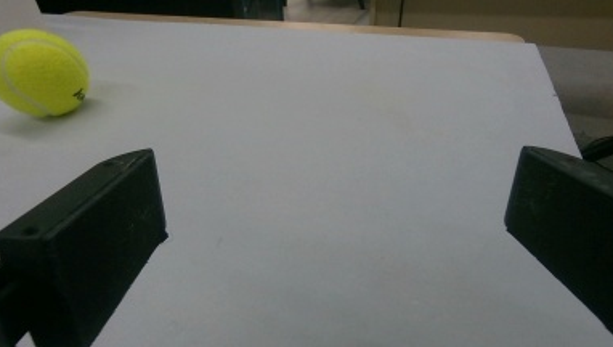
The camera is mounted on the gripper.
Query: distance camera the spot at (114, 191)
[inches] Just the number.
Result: 2.8
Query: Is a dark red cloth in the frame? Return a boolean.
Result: false
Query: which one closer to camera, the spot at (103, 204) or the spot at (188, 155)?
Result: spot at (103, 204)
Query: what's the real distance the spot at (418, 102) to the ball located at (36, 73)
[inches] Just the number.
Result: 11.2
